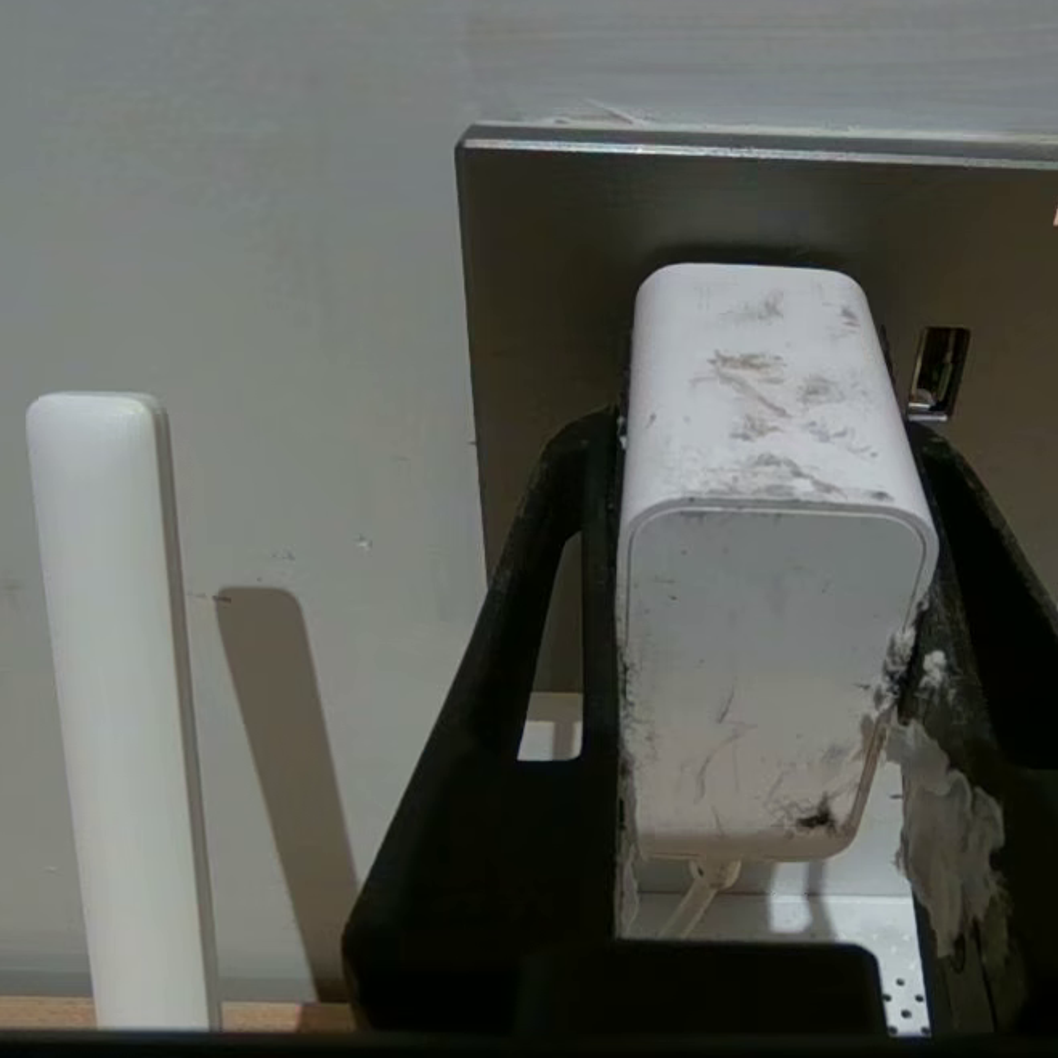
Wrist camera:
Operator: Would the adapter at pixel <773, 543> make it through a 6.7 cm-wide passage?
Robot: yes
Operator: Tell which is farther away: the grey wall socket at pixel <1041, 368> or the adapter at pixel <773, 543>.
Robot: the grey wall socket
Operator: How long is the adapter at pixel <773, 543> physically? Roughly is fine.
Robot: 7 cm
